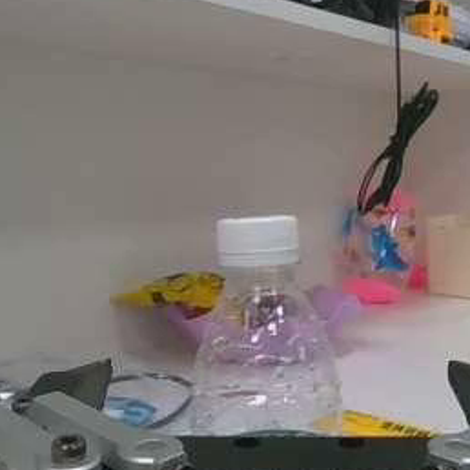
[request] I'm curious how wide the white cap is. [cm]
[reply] 1.9 cm
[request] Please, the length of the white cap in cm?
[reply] 3.1 cm
